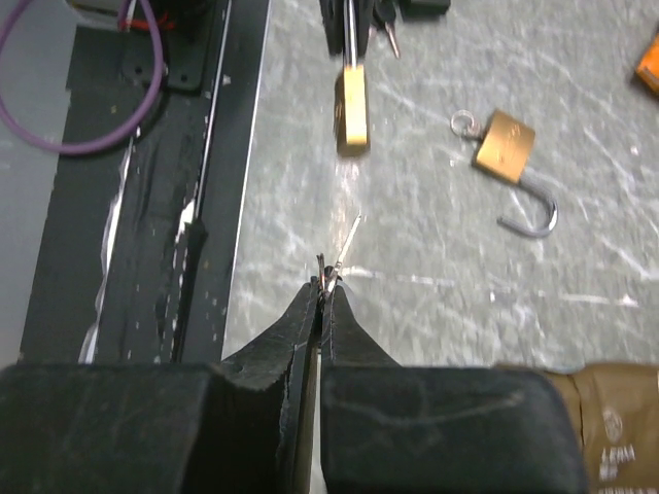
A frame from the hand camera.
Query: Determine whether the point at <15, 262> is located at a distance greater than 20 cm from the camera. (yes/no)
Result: Yes.
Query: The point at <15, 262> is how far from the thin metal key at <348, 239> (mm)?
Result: Best guess: 280 mm.
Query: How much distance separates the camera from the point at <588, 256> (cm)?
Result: It's about 43.4 cm away.
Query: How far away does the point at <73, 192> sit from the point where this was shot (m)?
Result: Maybe 0.345 m.
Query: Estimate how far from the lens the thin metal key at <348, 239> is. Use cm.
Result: 38.2 cm or so.
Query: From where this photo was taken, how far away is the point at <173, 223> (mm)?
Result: It's about 359 mm away.
